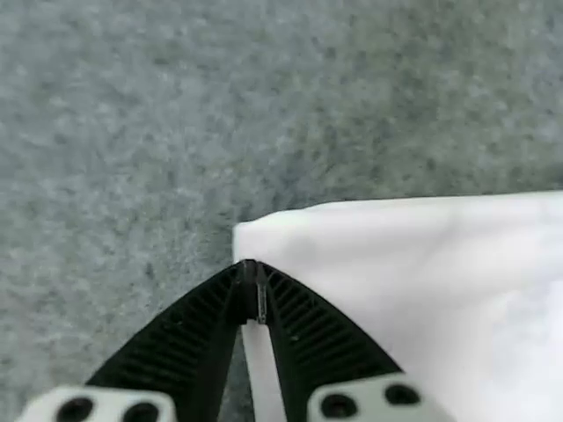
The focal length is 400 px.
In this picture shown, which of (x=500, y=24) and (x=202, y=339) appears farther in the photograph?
(x=500, y=24)

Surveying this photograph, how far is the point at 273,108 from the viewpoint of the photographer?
0.123 meters

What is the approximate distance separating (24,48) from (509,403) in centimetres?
19.0

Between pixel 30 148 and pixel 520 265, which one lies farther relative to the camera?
pixel 520 265

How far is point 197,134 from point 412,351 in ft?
0.322

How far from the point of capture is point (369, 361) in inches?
3.35

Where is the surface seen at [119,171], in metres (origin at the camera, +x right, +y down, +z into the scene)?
(-0.044, -0.010, 0.117)

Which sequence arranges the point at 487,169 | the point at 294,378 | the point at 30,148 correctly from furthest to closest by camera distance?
the point at 487,169 > the point at 30,148 > the point at 294,378

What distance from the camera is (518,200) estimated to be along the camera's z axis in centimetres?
13.3

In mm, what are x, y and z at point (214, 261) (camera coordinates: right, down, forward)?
(-18, 17, 124)

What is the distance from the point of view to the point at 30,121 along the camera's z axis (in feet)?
0.369

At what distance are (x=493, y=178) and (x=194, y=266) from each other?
102 mm

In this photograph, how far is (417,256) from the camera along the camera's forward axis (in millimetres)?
130

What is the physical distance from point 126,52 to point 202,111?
2.7cm

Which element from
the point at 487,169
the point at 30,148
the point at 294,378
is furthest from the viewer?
the point at 487,169

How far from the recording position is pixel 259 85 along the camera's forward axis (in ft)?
0.400

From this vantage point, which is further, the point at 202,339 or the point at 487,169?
the point at 487,169

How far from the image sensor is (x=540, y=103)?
0.441 ft

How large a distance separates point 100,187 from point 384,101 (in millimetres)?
91

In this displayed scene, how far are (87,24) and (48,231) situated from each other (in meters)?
0.060

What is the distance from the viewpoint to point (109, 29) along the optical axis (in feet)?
0.374

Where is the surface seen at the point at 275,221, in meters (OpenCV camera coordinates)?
(0.002, 0.005, 0.123)

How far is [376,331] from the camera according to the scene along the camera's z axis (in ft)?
0.427
